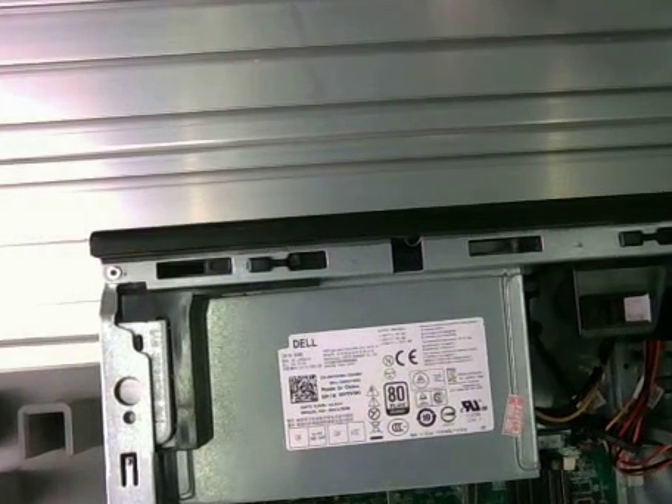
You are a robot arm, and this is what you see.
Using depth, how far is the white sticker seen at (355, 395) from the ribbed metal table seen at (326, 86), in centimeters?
Around 25 centimeters.
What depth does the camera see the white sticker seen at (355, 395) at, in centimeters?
The camera is 22 centimeters from the white sticker seen at (355, 395).
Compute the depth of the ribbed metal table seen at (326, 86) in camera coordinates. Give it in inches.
I'd say 15 inches.
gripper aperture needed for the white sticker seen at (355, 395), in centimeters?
4 centimeters or so.
